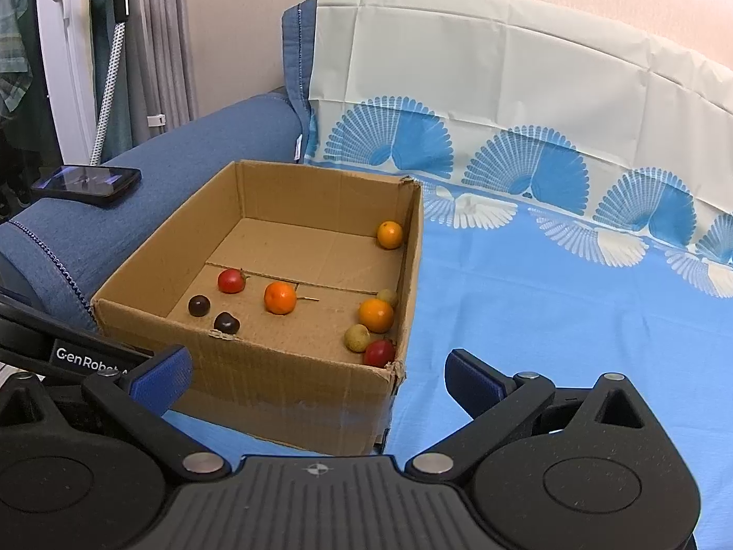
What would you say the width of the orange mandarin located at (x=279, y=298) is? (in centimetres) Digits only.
3.9

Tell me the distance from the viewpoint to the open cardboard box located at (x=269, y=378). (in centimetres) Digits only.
29.0

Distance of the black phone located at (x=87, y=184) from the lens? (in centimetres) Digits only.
41.4

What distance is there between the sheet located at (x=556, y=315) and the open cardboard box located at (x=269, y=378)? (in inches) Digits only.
16.0

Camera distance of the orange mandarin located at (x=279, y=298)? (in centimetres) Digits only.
43.7

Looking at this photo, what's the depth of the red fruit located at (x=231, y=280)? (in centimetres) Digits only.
46.9

